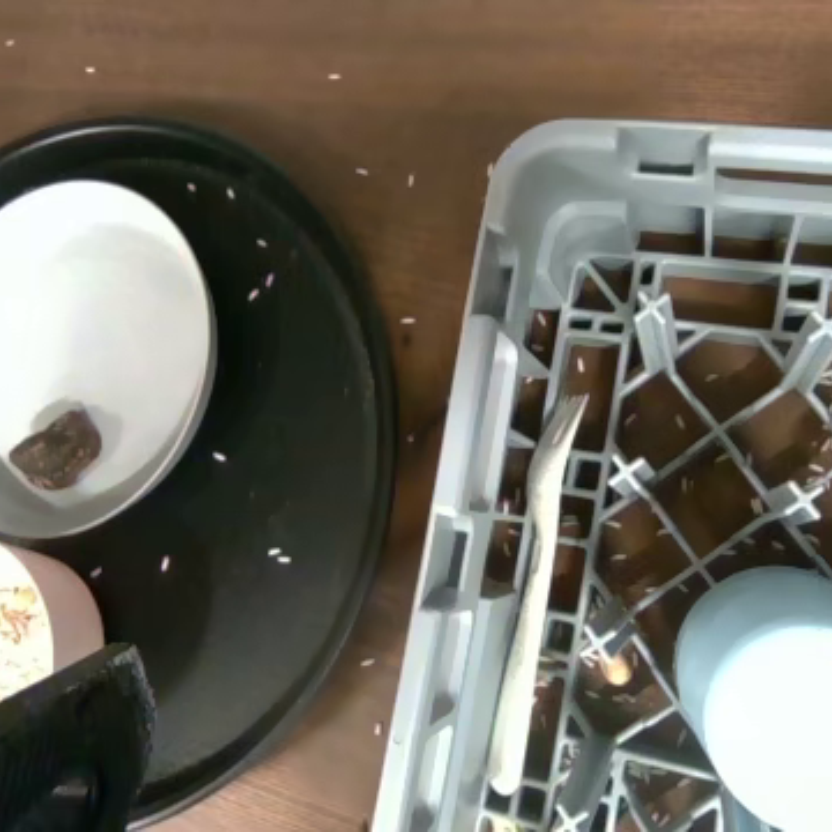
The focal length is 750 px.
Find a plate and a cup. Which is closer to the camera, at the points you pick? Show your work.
Plate: pixel (61, 347), depth ≈ 40.6 cm
Cup: pixel (791, 696), depth ≈ 20.0 cm
Compare the depths: 20.0 < 40.6
Closer: cup
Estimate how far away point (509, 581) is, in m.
0.32
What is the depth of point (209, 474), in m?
0.37
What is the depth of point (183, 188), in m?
0.40
